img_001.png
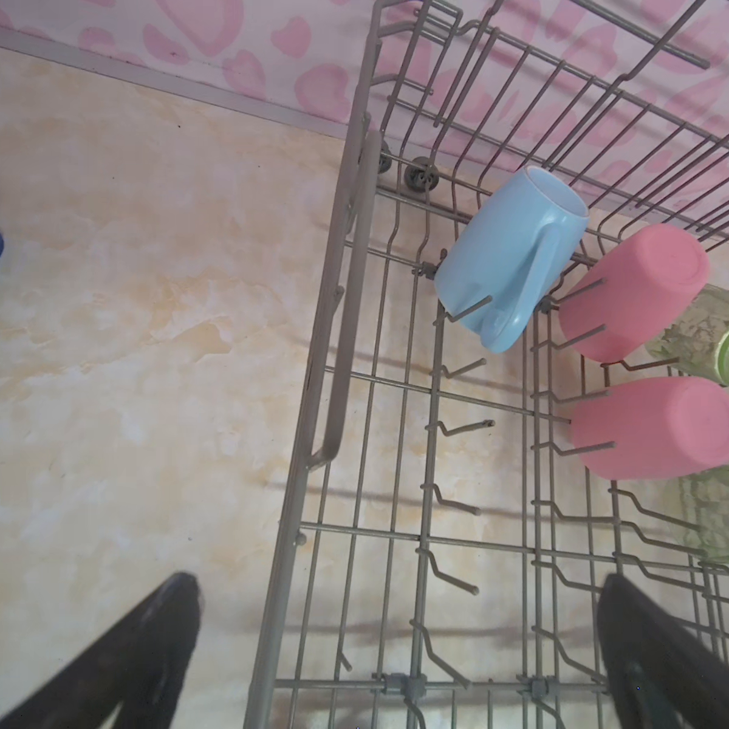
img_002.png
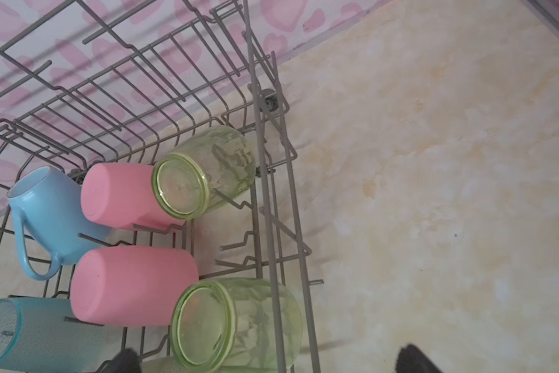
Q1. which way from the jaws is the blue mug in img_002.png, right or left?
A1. left

